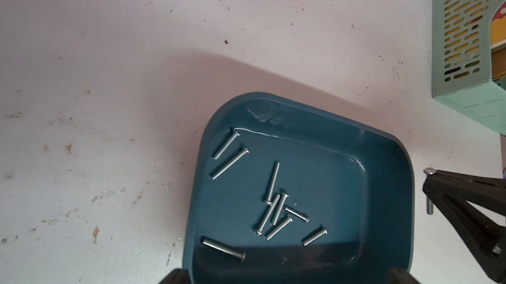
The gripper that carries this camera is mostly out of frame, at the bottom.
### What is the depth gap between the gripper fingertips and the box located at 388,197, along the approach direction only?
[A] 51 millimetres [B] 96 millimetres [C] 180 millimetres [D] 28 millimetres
C

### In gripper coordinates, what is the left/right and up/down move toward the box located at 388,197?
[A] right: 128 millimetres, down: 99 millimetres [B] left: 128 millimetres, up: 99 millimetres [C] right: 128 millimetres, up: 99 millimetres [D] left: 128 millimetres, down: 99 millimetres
A

